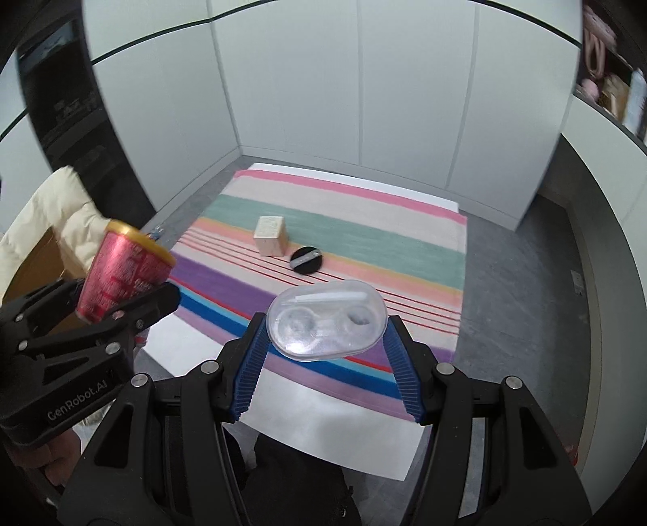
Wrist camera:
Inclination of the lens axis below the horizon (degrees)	53 degrees
